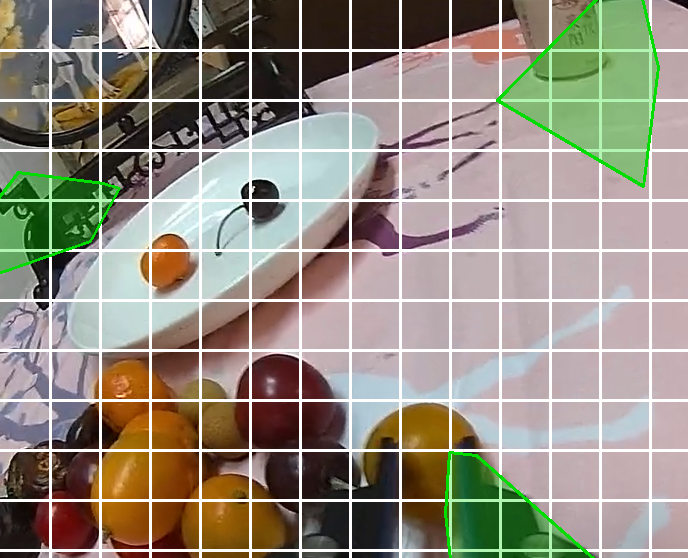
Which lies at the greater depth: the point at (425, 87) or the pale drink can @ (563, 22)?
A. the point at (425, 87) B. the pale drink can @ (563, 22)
A. the point at (425, 87)
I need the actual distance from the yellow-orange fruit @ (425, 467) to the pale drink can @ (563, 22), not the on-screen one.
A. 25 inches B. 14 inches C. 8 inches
B. 14 inches
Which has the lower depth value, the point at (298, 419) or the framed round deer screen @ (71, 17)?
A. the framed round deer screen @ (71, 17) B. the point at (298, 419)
B. the point at (298, 419)
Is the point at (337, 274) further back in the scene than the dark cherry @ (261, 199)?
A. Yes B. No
B. No
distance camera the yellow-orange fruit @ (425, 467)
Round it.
5 inches
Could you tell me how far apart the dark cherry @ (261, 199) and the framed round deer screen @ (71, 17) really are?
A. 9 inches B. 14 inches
B. 14 inches
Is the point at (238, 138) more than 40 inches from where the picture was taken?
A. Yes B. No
B. No
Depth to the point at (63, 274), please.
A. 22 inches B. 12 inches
A. 22 inches
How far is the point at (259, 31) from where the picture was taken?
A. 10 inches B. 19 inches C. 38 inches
B. 19 inches
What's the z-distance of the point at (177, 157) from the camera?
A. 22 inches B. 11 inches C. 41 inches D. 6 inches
A. 22 inches
